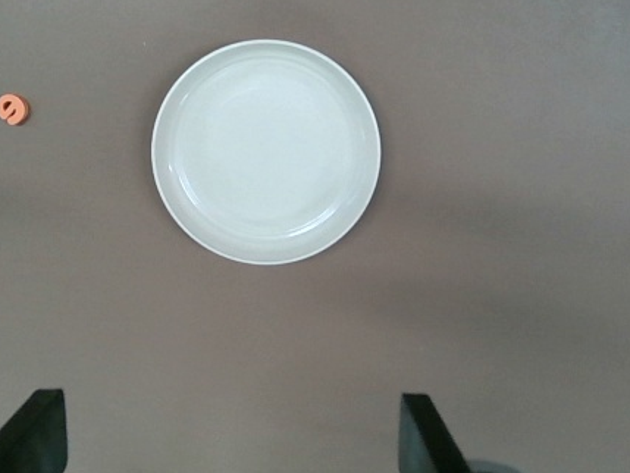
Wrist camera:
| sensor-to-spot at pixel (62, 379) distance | 57.9 cm |
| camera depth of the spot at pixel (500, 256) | 55.2 cm |
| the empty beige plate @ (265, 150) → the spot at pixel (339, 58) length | 10.4 cm |
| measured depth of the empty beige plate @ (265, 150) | 50.4 cm |
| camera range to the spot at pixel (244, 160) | 50.6 cm |
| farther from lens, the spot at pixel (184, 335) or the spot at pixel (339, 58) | The spot at pixel (184, 335) |
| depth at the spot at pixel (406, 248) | 54.6 cm |
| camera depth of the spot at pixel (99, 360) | 57.3 cm |
